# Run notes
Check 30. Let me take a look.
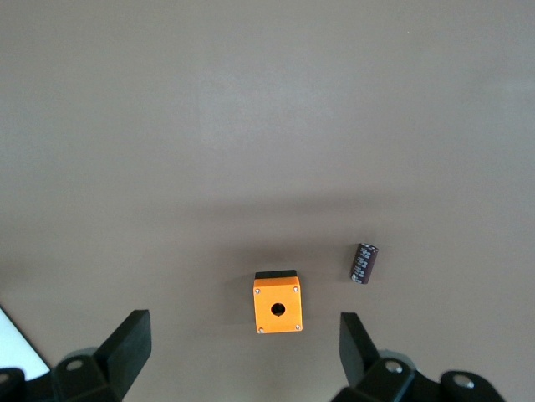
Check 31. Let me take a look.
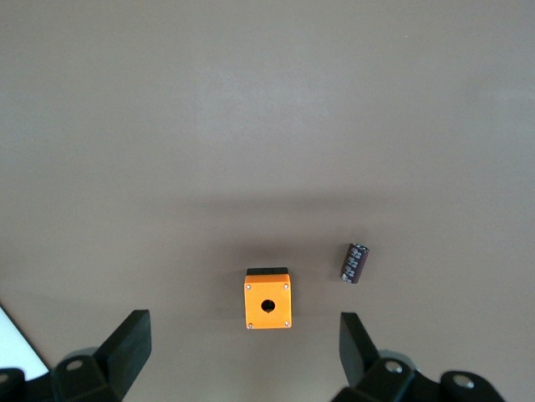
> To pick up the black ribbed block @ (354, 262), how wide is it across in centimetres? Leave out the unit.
3.2
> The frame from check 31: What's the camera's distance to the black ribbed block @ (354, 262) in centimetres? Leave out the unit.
53.4
